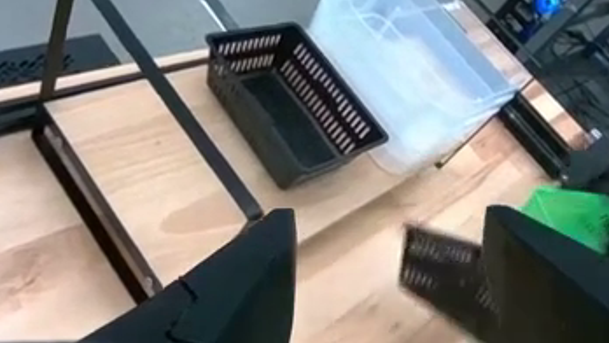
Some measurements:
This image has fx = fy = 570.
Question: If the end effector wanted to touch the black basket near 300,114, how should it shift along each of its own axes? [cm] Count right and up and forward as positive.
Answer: -4.8, -11.3, 42.3

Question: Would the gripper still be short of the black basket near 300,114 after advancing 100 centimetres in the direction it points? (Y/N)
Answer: N.

